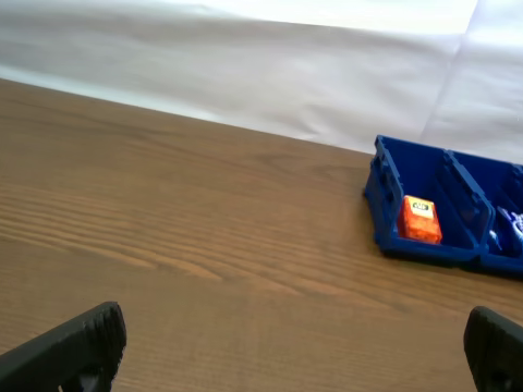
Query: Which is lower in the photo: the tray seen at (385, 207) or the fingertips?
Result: The fingertips.
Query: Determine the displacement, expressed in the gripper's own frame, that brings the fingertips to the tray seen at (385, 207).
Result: Right: 0.091 m, down: 0.113 m, forward: 0.285 m.
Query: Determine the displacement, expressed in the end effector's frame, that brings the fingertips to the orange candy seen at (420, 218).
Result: Right: 0.127 m, down: 0.118 m, forward: 0.271 m.
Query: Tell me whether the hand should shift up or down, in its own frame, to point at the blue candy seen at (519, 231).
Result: Down.
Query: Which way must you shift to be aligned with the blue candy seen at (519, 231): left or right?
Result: Right.
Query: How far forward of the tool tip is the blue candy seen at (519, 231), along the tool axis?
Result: 0.276 m.
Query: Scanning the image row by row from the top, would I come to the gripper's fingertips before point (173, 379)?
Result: Yes.
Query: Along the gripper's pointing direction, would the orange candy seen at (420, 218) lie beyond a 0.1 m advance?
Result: Yes.
